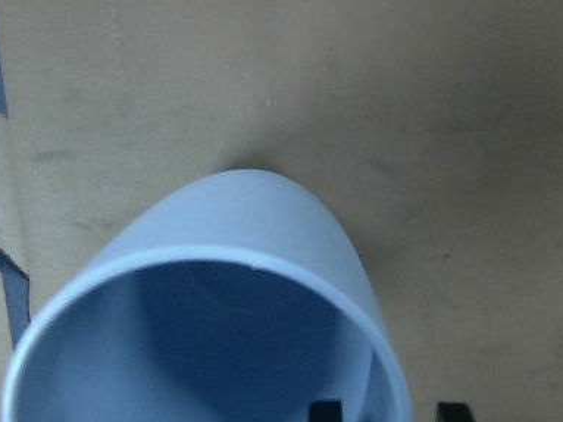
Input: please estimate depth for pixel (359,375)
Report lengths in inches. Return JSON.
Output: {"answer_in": 6.8}
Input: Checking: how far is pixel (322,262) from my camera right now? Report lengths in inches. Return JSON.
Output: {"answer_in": 5.2}
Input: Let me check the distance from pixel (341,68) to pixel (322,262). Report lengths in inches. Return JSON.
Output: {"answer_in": 3.9}
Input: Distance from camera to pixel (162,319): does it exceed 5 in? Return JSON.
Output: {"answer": true}
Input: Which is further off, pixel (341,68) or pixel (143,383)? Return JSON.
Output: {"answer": "pixel (341,68)"}
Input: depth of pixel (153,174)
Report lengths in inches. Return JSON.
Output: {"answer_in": 9.1}
